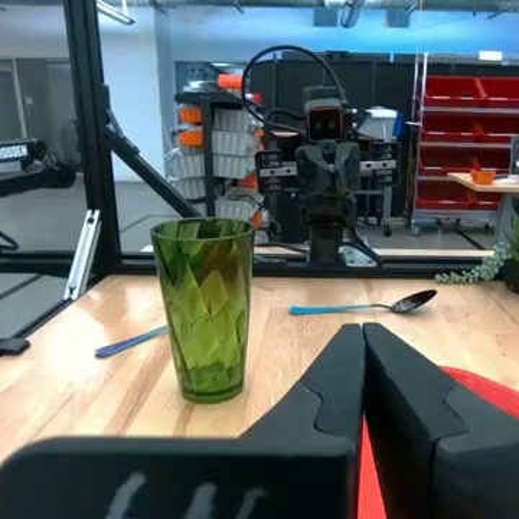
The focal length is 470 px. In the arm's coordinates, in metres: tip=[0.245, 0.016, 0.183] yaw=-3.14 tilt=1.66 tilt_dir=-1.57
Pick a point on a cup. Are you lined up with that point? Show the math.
Cup: pixel (203, 245)
Going straight down, the gripper lands: below the image
Gap right in the image ≈ -0.097 m
Gap up in the image ≈ 0.254 m
Image right, in the arm's axes = (cos(yaw), sin(yaw)) = (cos(-3.14), sin(-3.14)) = (-1.000, -0.002)
Image up, in the arm's axes = (-sin(yaw), cos(yaw)) = (0.002, -1.000)
Move = gap right × image right + gap up × image up = -0.097 × (-1.000, -0.002) + 0.254 × (0.002, -1.000) = (0.098, -0.254) m
Goal = tip + move = (0.245, 0.016) + (0.098, -0.254) = (0.343, -0.238) m
Distance to move = √(0.098² + (-0.254)²) = 0.272 m
Lined up (within 0.02 m)? 0.272 ≥ 0.02, so no
